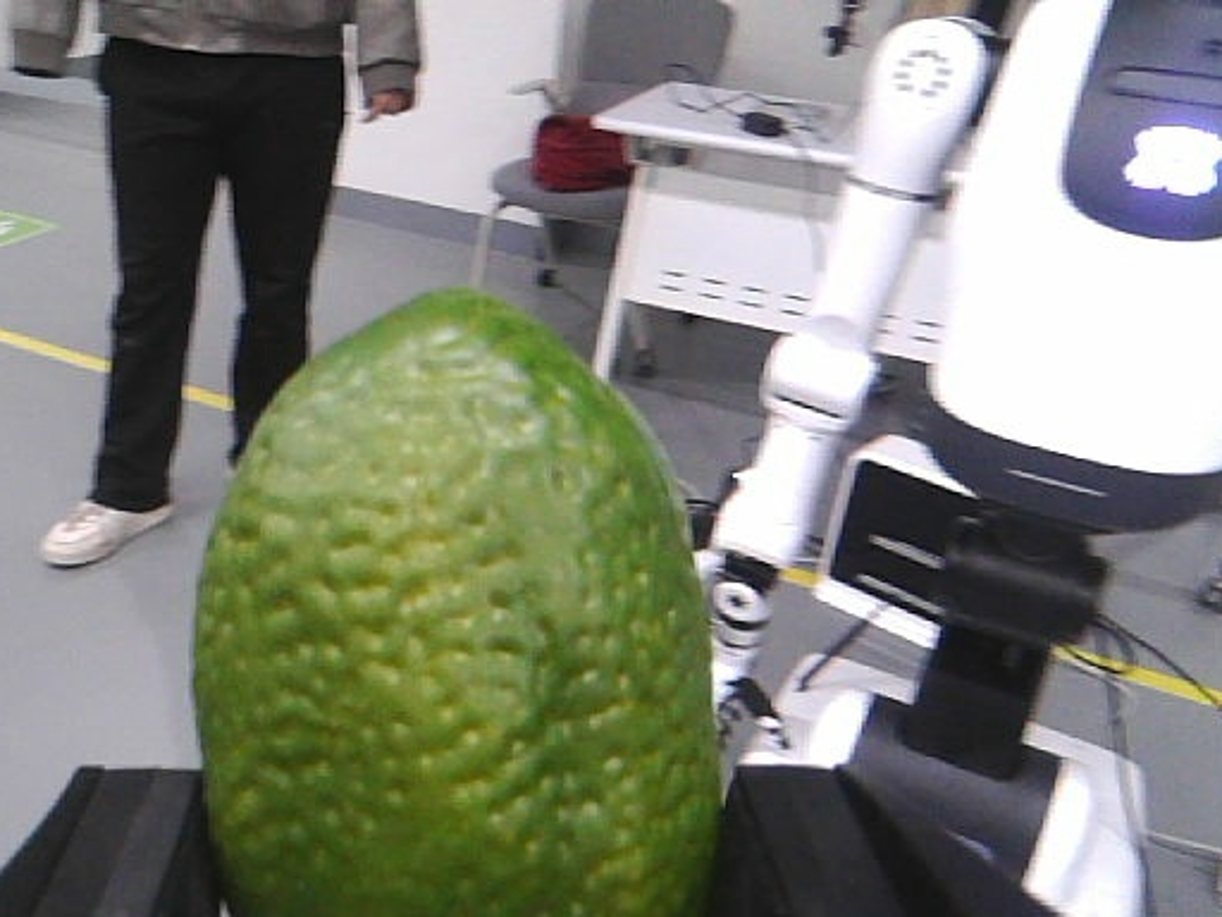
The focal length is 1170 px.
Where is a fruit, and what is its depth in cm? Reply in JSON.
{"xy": [454, 693], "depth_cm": 10.1}
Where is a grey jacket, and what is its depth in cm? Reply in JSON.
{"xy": [41, 58], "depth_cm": 205.7}
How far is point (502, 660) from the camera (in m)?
0.101
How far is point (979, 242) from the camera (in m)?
1.040
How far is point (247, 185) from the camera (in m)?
2.255
